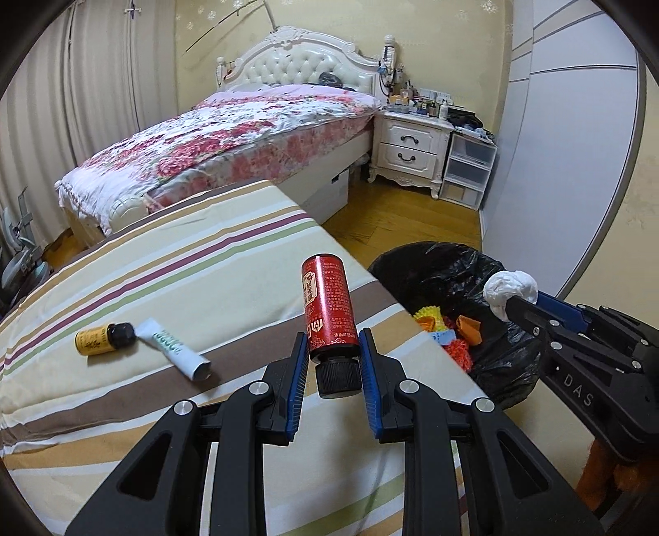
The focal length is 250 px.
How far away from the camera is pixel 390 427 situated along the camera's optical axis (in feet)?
0.205

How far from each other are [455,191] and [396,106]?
2.472 feet

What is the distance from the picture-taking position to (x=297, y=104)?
1149 millimetres

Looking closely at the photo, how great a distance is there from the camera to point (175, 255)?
242mm

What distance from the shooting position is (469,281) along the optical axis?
363mm

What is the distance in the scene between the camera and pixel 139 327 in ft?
0.572

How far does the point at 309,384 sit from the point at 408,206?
1600 mm

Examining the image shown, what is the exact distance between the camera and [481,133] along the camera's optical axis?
1.259 m

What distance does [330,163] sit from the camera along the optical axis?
3.898ft

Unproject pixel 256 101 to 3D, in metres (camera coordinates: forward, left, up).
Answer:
(1.438, 0.548, 1.257)

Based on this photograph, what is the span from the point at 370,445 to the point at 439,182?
70.39 inches

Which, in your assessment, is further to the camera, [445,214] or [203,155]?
[445,214]

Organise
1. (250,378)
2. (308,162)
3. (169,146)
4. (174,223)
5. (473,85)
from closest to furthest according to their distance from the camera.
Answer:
(250,378), (174,223), (169,146), (308,162), (473,85)

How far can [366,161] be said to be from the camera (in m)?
1.688

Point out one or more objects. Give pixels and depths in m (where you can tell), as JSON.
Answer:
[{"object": "white tube", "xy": [175, 349], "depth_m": 0.149}, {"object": "white nightstand", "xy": [412, 149], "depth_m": 1.492}, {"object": "bed", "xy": [247, 140], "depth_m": 0.660}, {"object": "yellow bottle", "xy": [101, 338]}, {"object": "striped worktop", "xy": [198, 268], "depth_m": 0.227}, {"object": "red bottle", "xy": [328, 307], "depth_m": 0.114}]

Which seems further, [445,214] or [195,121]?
[445,214]

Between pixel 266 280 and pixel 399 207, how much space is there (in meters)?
1.491

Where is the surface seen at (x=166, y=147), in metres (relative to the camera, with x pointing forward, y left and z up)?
(0.604, 0.538, 0.416)
